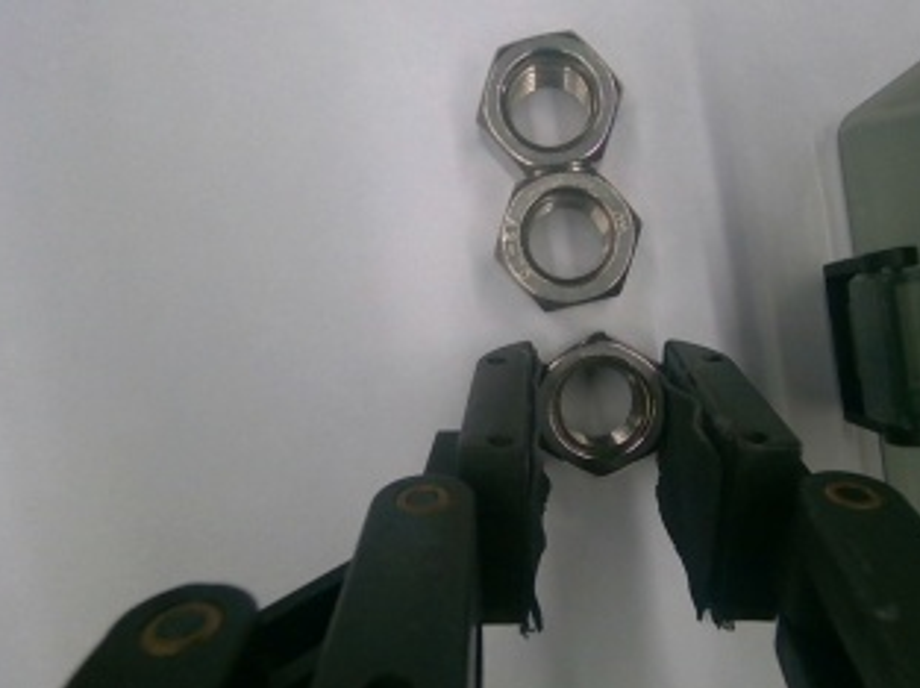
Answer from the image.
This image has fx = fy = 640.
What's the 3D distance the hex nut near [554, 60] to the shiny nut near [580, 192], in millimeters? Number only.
21
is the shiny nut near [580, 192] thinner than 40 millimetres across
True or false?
true
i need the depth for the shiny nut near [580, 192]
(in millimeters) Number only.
98
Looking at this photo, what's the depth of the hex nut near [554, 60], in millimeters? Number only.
99
